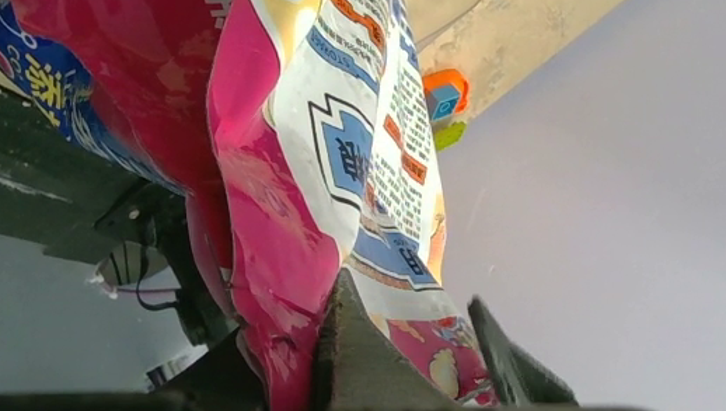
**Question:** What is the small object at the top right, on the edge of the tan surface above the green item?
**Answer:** An orange and blue object

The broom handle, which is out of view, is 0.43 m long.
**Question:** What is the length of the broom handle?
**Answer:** The broom handle is 0.43 m long.

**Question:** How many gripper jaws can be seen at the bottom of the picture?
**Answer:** Two

**Question:** Let me check the distance from the bag seen at (171, 2) to the point at (480, 254). Use meters. Number only.
**Answer:** 0.698

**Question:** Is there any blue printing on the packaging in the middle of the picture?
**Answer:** Yes, the packaging has blue printed areas.

**Question:** What's the depth to the bag seen at (171, 2)? Use meters. Number only.
**Answer:** 0.129

**Question:** how far away is the point at (649, 307) from the camera in this shot
Use meters. Number only.
**Answer:** 0.716

